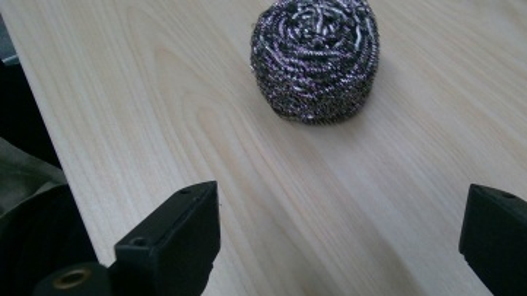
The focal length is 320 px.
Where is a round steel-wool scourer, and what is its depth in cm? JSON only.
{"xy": [314, 38], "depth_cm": 12.9}
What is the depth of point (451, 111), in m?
0.157
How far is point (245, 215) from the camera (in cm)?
14.1
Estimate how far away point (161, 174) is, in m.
0.150
